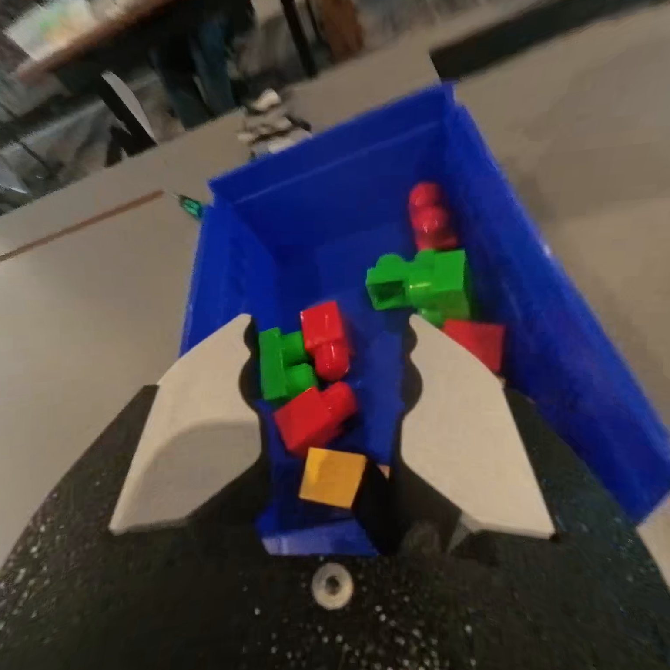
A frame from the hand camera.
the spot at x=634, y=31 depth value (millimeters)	384
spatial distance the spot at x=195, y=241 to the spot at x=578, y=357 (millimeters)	439
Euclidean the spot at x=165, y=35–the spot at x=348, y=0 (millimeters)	1147
